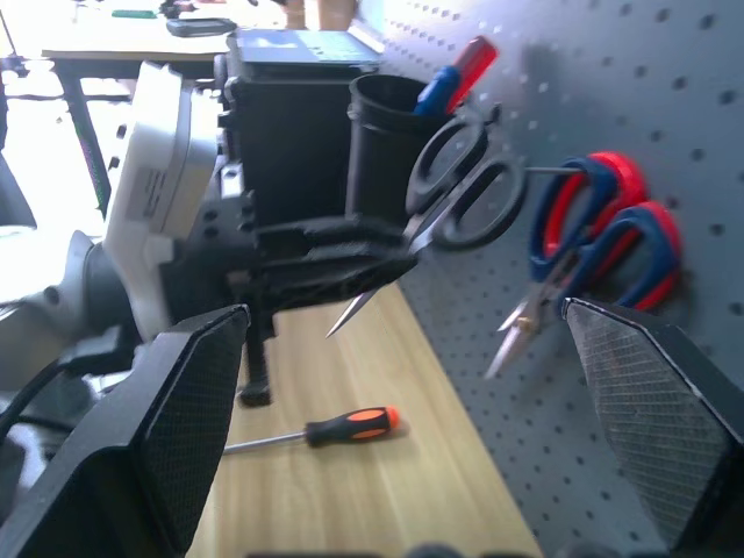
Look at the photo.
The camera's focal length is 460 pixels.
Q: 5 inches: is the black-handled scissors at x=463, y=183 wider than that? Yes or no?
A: No.
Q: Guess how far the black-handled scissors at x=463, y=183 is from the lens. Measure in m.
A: About 0.197 metres.
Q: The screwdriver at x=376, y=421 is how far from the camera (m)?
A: Roughly 0.414 metres from the viewpoint.
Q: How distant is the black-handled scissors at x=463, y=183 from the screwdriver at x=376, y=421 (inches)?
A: That's roughly 11.0 inches.
